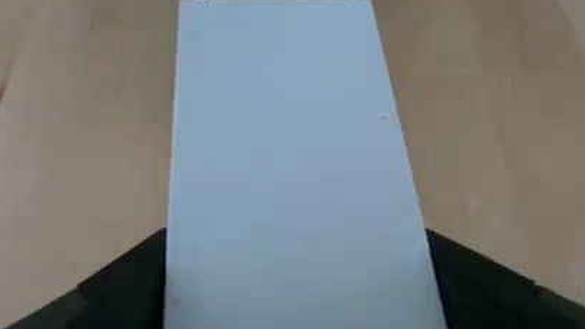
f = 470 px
depth to the spot at pixel (390, 248): 8.6 centimetres
the spot at pixel (34, 12) depth (from camera): 17.8 centimetres
camera-to-spot at pixel (96, 238) distance: 13.4 centimetres
depth excess of the spot at pixel (89, 244) over the spot at pixel (90, 325): 7.1 centimetres
camera distance the spot at pixel (171, 16) minus the spot at pixel (115, 213): 4.4 centimetres
